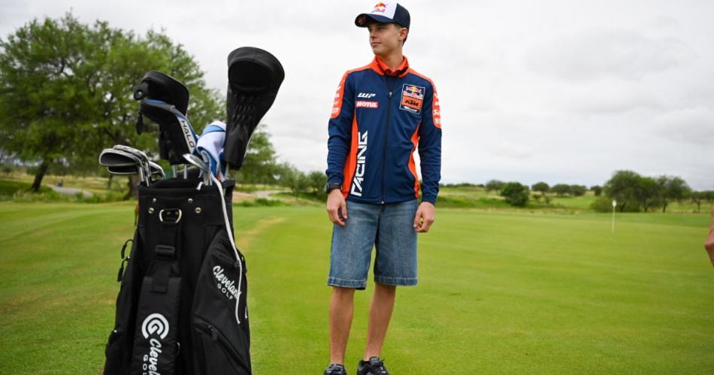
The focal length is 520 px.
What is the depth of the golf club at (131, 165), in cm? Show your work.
Opposite edges: (107, 154), (156, 173)
Physical span ≈ 23.5 cm
Span in the image = √((156 - 107)² + (173 - 154)²) = 53 px
Depth = focal length × physical span / span in the image = 520 × 23.5 / 53 = 230.6 cm
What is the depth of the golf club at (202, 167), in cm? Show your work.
Opposite edges: (188, 153), (210, 185)
Physical span ≈ 16.5 cm
Span in the image = √((210 - 188)² + (185 - 153)²) = 39 px
Depth = focal length × physical span / span in the image = 520 × 16.5 / 39 = 220.0 cm
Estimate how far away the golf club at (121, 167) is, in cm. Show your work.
Opposite edges: (99, 156), (151, 172)
Physical span ≈ 24.5 cm
Span in the image = √((151 - 99)² + (172 - 156)²) = 54 px
Depth = focal length × physical span / span in the image = 520 × 24.5 / 54 = 235.9 cm
